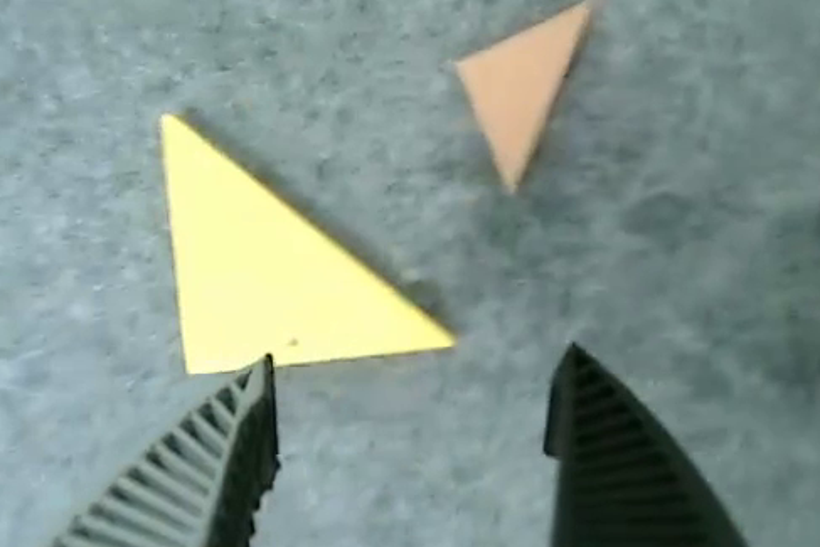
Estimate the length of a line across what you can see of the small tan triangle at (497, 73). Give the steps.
Actual span ≈ 2.3 cm
Edges: (464, 59), (555, 98)
Span in the image = √((555 − 464)² + (98 − 59)²) = 99 px
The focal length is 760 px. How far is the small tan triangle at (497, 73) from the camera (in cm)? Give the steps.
Distance = focal length × actual span ÷ span in the image = 760 × 2.3 ÷ 99 = 17.7 cm
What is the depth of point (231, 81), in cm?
18.9
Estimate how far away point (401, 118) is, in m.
0.184
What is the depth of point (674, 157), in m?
0.174
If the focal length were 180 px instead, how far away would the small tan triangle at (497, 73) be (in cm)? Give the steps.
Distance = focal length × actual span ÷ span in the image = 180 × 2.3 ÷ 99 = 4.2 cm
